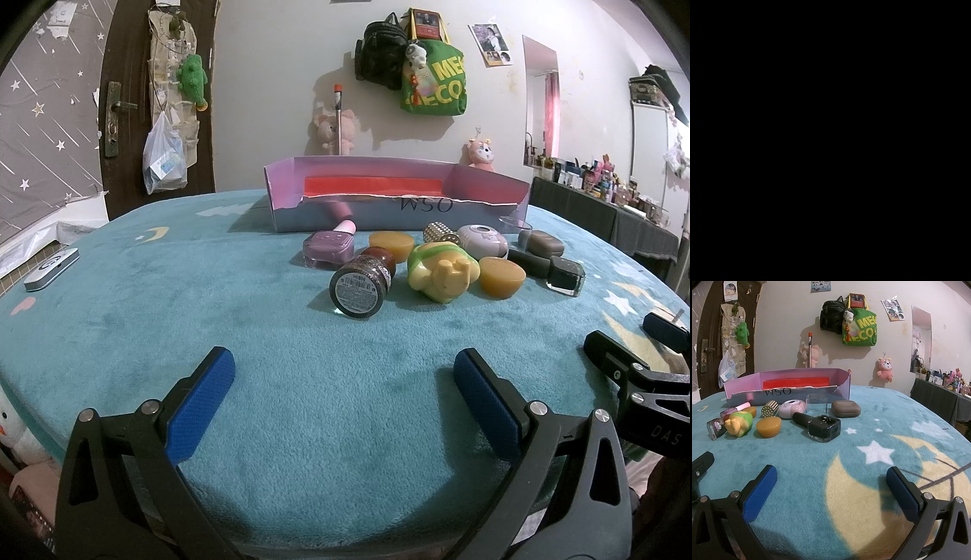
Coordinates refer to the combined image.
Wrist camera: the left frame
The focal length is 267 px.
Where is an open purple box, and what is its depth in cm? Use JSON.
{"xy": [388, 216], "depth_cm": 26.3}
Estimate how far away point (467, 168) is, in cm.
41.2
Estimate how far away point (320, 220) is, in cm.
26.1
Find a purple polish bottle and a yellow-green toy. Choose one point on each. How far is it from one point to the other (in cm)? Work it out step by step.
Purple polish bottle: pixel (330, 248), depth ≈ 19.5 cm
Yellow-green toy: pixel (444, 270), depth ≈ 14.2 cm
Offset across the image ≈ 6.8 cm
Depth offset = 19.5 - 14.2 = 5.3 cm
Distance = √(offset across the image² + depth offset²) = √(6.8² + 5.3²) = 8.6 cm
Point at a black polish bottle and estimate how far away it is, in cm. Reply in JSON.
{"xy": [561, 271], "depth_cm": 16.2}
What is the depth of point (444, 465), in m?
0.069
